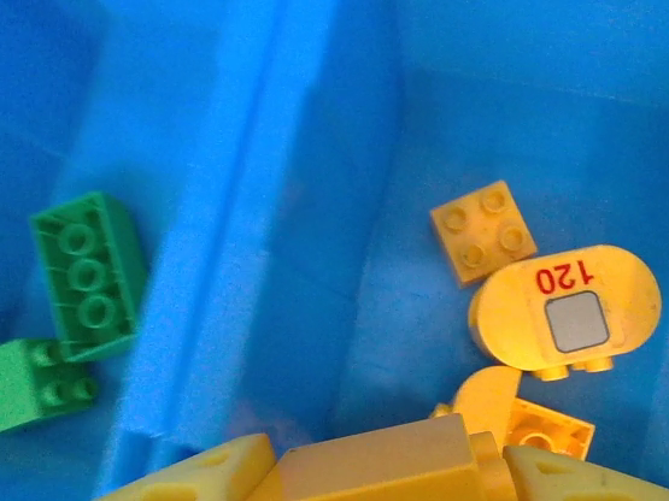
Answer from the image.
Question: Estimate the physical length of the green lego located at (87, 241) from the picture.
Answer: 6.7 centimeters

